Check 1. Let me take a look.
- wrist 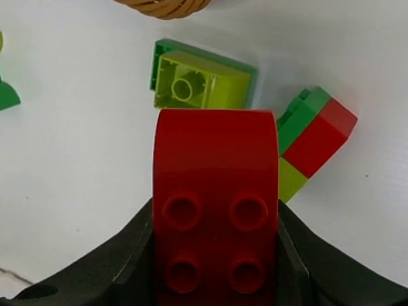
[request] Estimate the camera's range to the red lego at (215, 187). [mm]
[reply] Depth: 109 mm.
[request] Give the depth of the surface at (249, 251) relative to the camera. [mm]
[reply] About 110 mm.
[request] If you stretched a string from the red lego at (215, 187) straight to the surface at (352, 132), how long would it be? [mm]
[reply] Somewhere around 151 mm.
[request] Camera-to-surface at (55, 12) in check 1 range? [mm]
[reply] I'd estimate 302 mm.
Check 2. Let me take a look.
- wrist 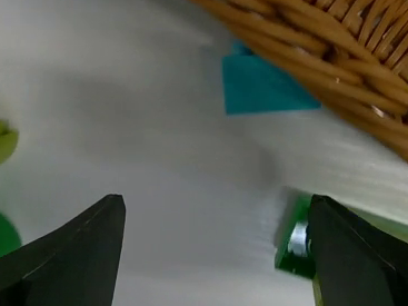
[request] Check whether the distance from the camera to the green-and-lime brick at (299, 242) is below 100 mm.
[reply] no
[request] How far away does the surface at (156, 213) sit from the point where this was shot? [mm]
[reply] Somewhere near 192 mm.
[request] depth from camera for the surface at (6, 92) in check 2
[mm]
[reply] That's 186 mm.
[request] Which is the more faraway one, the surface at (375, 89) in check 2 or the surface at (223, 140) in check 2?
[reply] The surface at (223, 140) in check 2 is the more distant one.
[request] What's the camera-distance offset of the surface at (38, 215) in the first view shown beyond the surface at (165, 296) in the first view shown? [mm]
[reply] My estimate is 288 mm.
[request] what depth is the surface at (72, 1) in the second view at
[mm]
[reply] Estimated at 172 mm.
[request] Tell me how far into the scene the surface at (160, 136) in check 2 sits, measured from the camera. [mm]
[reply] I'd say 182 mm.
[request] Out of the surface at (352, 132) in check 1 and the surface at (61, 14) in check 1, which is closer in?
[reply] The surface at (352, 132) in check 1, I think.
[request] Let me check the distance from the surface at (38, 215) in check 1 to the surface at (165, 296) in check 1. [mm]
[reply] It comes to 320 mm.
